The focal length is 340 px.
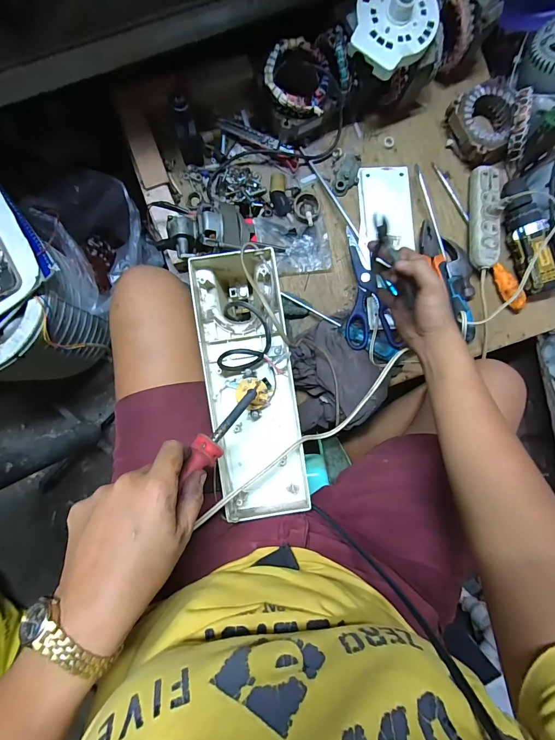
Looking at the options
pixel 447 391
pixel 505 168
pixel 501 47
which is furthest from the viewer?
pixel 501 47

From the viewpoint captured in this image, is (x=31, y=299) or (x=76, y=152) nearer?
(x=31, y=299)

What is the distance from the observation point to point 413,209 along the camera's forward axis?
599 millimetres

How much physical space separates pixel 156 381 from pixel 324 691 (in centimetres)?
31.9

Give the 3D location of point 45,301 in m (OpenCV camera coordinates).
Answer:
(-0.365, -0.107, 0.533)

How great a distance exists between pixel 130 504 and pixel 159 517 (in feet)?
0.072

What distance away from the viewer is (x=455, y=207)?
0.597 meters

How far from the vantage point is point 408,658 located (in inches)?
7.94

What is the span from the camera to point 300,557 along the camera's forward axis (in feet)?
1.042

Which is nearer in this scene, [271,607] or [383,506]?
[271,607]

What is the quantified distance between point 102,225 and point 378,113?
54.0cm

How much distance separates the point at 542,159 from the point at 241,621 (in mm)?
818

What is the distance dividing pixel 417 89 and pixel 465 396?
51.9 cm

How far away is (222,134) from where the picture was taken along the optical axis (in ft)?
1.835

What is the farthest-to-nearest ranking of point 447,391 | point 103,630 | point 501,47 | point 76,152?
point 501,47, point 76,152, point 447,391, point 103,630

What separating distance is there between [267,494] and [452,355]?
0.258 meters

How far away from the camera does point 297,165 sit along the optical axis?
0.571 meters

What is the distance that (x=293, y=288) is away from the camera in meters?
0.586

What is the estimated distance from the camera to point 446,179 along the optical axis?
0.594 meters

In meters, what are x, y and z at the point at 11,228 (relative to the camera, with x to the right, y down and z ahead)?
(-0.406, -0.216, 0.516)

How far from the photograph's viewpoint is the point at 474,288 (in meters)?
0.586

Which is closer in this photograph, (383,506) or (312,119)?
(383,506)

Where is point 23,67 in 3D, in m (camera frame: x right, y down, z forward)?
(-0.355, -0.422, 0.473)
